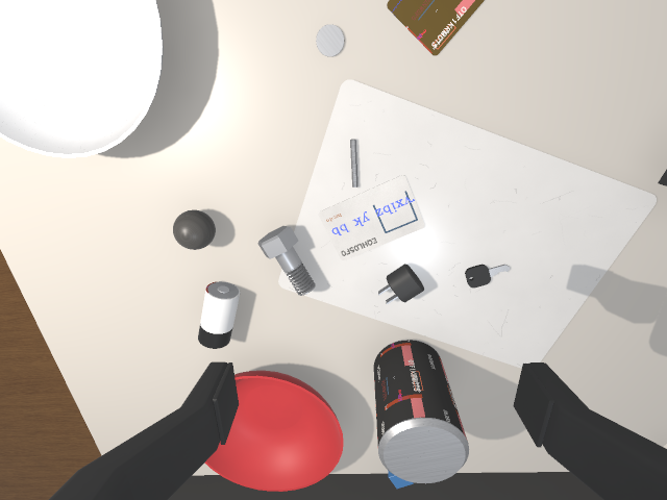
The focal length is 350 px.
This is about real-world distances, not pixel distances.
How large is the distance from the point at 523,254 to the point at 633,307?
12.7 cm

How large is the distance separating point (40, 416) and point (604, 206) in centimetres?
221.1

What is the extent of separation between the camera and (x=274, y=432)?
0.437m

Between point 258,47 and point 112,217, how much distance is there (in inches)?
8.46

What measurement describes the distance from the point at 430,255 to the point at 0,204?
16.82 inches

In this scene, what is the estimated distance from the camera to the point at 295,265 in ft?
1.070

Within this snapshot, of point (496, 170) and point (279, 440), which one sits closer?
point (496, 170)

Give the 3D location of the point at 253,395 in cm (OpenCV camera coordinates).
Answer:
(-9.4, 17.2, 41.7)

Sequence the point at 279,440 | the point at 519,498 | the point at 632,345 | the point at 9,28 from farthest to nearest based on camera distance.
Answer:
the point at 519,498
the point at 279,440
the point at 632,345
the point at 9,28

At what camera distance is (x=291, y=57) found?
0.285m

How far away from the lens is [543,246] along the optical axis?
1.074ft

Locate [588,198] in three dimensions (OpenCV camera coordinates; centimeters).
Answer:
(22.2, -4.5, 30.8)

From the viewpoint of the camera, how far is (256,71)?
290mm

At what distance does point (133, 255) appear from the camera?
0.362 metres

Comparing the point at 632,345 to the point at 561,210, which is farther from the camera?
the point at 632,345

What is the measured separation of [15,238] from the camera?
364 millimetres

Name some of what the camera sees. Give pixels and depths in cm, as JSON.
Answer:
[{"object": "key", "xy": [483, 274], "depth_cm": 33.9}, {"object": "can", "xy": [417, 415], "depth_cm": 28.3}, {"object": "battery", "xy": [218, 315], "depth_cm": 34.4}, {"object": "bolt", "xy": [288, 257], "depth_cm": 32.2}, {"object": "coin", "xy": [329, 40], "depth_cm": 27.6}, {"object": "ball", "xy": [194, 229], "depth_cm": 31.0}]

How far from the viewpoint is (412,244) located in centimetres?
33.5
